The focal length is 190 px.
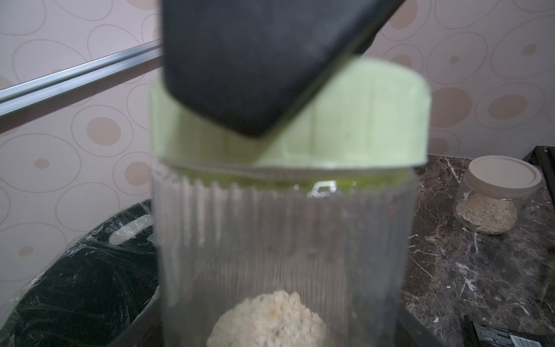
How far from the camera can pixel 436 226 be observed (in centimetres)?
39.1

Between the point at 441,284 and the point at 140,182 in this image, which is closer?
the point at 441,284

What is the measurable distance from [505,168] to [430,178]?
0.537 ft

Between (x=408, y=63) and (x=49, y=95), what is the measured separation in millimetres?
774

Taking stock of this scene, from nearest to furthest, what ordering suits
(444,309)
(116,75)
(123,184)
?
1. (444,309)
2. (116,75)
3. (123,184)

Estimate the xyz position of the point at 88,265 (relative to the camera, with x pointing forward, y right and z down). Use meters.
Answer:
(0.261, -0.251, 0.116)

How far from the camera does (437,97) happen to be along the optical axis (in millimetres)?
514

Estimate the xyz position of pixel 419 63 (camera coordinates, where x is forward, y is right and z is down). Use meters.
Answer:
(0.497, 0.369, -0.263)

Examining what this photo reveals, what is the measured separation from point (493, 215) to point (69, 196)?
0.797m

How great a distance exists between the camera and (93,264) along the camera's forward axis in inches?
10.44

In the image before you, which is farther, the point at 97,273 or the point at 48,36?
the point at 48,36

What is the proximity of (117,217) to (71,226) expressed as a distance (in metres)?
0.245

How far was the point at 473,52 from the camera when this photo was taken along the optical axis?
0.433m

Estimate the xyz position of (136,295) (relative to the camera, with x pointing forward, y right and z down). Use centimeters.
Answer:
(31.3, -22.5, 18.5)

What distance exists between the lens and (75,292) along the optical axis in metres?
0.248

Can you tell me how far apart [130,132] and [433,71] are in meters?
0.762

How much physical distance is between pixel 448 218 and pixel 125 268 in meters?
0.594

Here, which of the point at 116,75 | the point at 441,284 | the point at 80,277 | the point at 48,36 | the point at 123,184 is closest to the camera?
the point at 80,277

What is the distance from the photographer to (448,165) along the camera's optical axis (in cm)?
49.4

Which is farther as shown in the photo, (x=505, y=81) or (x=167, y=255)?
(x=505, y=81)

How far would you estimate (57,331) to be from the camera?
0.217m

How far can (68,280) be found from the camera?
0.799ft

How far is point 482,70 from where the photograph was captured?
442 millimetres
